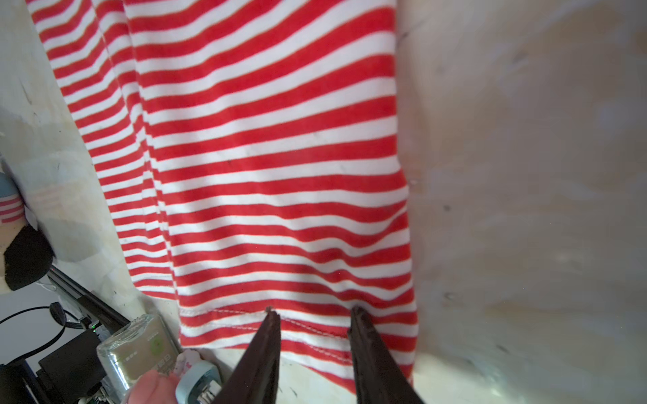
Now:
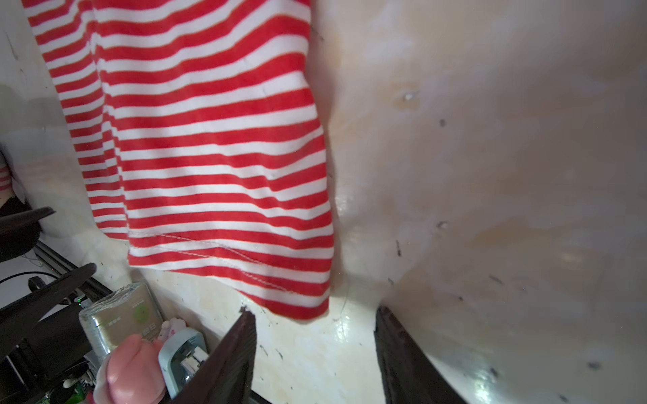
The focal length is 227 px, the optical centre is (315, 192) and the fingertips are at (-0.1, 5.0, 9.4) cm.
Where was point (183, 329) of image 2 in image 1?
[198, 362]
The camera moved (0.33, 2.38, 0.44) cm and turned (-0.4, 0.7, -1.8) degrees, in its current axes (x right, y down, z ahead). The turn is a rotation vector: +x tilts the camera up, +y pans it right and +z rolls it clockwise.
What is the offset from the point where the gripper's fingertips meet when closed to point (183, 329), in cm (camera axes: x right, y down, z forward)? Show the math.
In image 1: (198, 362)
Lens distortion: small, but non-square pixels can throw off triangulation
Estimated depth ~ 18.5 cm
Right of the camera ~ -10.8 cm
Down from the camera ~ 10.5 cm
Offset = (right, down, depth) - fingertips = (-10.8, 10.5, 18.5) - (-0.1, 5.0, 9.4) = (-10.7, 5.5, 9.1) cm
Between the fingers? no
